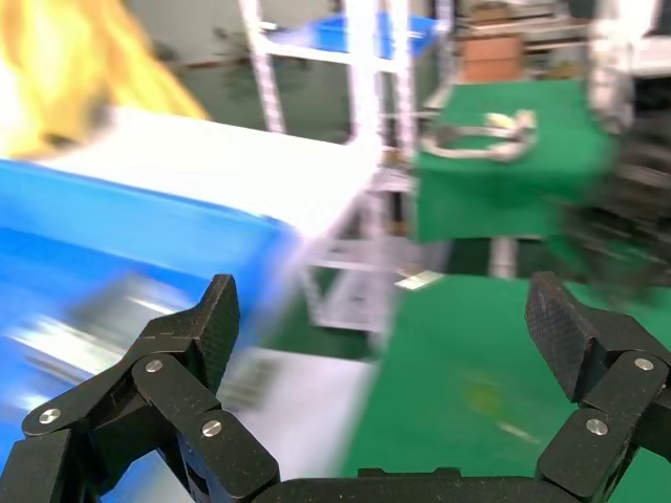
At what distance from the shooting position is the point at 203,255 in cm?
42.1

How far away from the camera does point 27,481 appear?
0.079 metres

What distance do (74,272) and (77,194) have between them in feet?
0.231

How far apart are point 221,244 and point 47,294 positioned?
0.144 metres

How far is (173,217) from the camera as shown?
40.8 cm

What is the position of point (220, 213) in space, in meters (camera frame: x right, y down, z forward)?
(-0.099, -0.033, 0.398)

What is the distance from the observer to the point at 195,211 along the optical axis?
0.401 meters

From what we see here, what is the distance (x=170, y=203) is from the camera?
401mm

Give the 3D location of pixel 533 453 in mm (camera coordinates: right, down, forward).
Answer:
(221, 226, 499)

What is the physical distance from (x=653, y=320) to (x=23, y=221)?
80.6 cm

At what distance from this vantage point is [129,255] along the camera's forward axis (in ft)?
1.421

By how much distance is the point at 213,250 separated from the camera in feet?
1.373

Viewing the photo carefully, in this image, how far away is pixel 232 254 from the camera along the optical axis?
16.39 inches

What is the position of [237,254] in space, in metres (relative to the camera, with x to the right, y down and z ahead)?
(-0.088, 0.003, 0.415)

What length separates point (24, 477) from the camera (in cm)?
8.0
